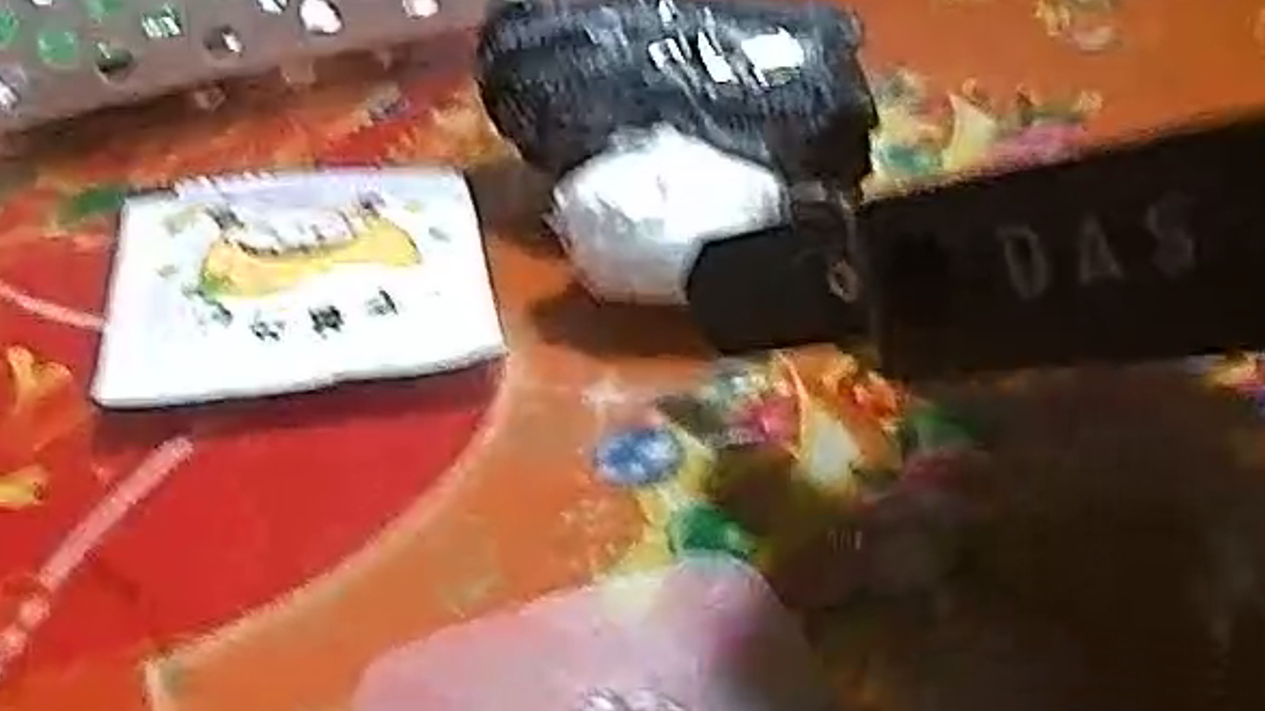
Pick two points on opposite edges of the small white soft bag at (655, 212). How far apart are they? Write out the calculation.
Physical size ≈ 3.2 cm
Edge pixels: (580, 280), (724, 152)
Size in pixels = sqrt((724 - 580)^2 + (280 - 152)^2) = 193 px
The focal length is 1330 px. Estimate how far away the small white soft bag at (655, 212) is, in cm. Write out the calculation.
Depth = focal length * physical size / size in pixels = 1330 * 3.2 / 193 = 22.1 cm
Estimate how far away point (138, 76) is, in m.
0.270
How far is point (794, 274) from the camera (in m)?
0.182
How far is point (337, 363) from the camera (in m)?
0.206
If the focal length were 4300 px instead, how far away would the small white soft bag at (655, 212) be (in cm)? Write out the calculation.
Depth = focal length * physical size / size in pixels = 4300 * 3.2 / 193 = 71.3 cm
